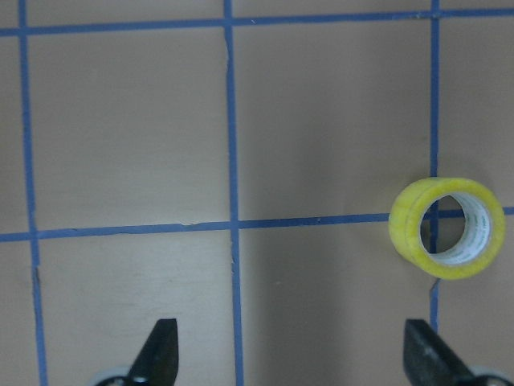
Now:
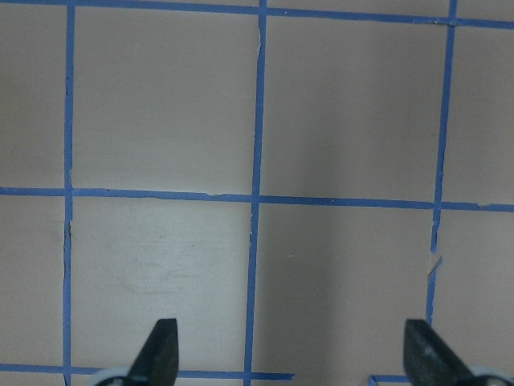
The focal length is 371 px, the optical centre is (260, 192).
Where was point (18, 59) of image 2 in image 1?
out of view
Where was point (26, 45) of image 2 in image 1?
out of view
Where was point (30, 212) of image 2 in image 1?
out of view
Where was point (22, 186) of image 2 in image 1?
out of view
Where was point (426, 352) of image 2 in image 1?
on the gripper
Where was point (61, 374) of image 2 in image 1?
out of view
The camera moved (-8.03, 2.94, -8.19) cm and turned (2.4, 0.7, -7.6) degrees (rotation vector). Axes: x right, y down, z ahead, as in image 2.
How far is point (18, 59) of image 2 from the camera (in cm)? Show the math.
Same point in image 1: out of view, so can't triangulate
Depth by eye: about 47.1 cm
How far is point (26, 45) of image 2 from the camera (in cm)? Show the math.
Same point in image 1: out of view, so can't triangulate
Depth by eye: about 47.0 cm
